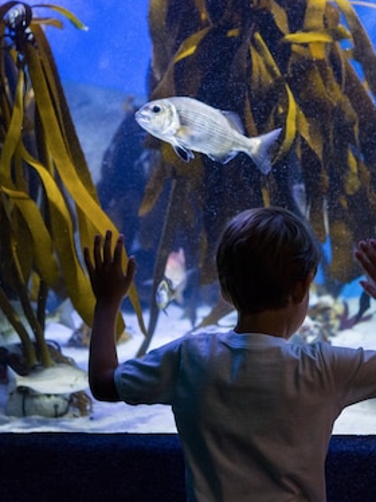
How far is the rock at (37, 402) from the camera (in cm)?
328.5
